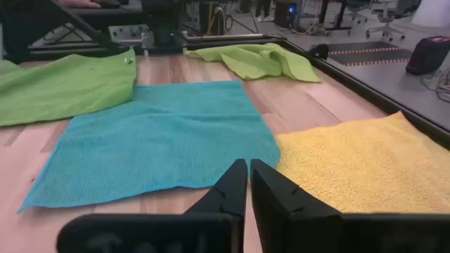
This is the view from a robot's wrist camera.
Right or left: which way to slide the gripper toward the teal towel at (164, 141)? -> left
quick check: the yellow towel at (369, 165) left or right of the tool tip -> right
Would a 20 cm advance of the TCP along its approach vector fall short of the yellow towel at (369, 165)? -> nope
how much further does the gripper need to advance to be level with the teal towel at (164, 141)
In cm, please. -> 19.7 cm
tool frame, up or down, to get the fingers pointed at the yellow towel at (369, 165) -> down
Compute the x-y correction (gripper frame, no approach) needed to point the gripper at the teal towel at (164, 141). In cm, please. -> left by 9.6 cm, down by 7.5 cm
